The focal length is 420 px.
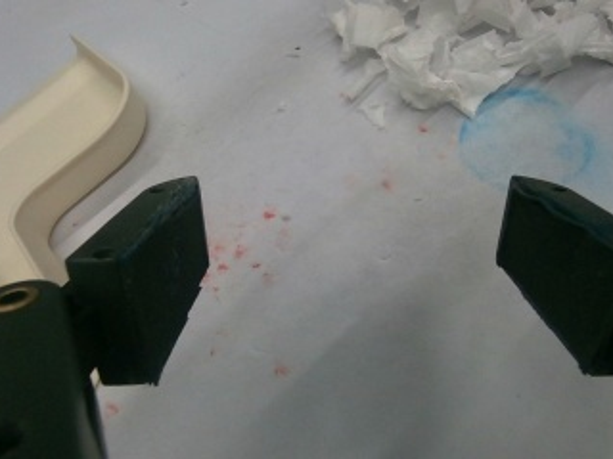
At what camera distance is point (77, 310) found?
2.82 inches

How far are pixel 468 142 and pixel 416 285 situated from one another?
2.38 inches

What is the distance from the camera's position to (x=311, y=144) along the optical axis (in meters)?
0.17

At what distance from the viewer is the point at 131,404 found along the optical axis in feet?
0.44

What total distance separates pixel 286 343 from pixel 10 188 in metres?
0.16

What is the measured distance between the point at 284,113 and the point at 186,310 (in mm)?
113

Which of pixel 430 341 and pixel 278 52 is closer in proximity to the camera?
pixel 430 341

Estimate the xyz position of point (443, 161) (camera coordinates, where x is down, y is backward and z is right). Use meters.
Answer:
(-0.025, -0.149, 0.050)

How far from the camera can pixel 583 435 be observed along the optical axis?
9.9 centimetres

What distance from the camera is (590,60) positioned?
0.16m

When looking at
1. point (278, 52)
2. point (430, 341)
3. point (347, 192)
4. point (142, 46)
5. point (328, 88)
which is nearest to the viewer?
point (430, 341)

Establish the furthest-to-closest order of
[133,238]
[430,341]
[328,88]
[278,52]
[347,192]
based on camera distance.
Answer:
[278,52]
[328,88]
[347,192]
[430,341]
[133,238]

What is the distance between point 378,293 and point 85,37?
248 millimetres

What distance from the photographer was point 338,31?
0.20 meters

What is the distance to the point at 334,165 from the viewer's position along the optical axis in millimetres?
161

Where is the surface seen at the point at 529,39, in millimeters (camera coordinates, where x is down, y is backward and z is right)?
(-72, -152, 85)

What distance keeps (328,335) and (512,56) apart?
0.13 meters

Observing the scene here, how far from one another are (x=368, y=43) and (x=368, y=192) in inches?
3.17

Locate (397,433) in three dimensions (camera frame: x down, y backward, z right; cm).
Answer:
(5.5, -11.0, 2.5)

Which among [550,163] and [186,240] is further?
[550,163]

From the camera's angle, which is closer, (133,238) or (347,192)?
(133,238)

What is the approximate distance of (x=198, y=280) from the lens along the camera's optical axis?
0.332ft

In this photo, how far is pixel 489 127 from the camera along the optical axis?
15.2 cm
